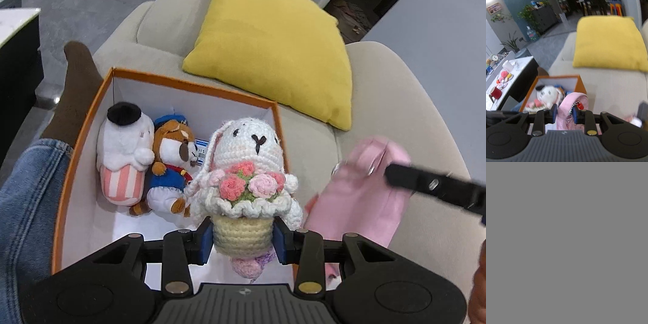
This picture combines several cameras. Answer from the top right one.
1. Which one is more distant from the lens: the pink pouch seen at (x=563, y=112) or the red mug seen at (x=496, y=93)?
the red mug
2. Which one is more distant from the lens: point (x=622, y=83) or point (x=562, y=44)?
point (x=562, y=44)
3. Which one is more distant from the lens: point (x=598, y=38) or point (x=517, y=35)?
point (x=517, y=35)
